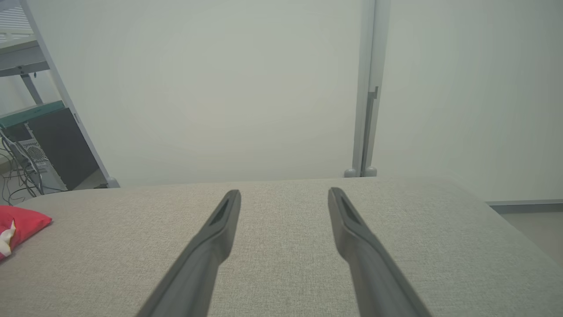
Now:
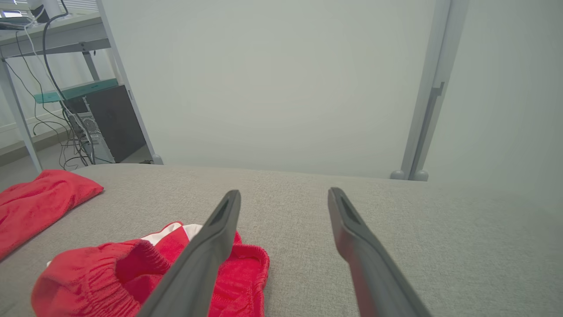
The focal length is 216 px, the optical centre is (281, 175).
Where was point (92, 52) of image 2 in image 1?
[32, 74]
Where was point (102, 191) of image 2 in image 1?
[50, 222]
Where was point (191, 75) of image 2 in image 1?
[140, 93]
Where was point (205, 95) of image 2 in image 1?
[156, 113]
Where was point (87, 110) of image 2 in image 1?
[30, 137]
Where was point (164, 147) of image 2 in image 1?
[118, 168]
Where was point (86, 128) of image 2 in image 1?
[30, 157]
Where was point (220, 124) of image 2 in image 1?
[175, 140]
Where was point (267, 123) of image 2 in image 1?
[223, 136]
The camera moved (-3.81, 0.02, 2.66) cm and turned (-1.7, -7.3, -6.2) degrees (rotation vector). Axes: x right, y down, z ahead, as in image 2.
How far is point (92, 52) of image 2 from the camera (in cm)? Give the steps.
Same point in image 1: (32, 74)
Lens distortion: too large to triangulate
Depth by eye ≈ 123.8 cm
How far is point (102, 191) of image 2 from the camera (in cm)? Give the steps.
Same point in image 1: (50, 222)
Lens distortion: too large to triangulate
Depth by eye ≈ 43.8 cm
